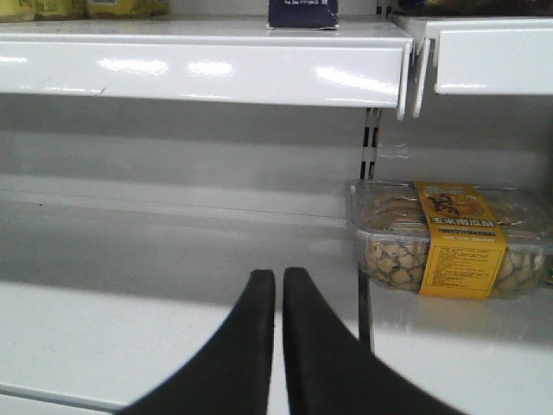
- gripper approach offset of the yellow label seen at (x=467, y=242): 284 millimetres
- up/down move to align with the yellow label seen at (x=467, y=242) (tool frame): 133 millimetres down
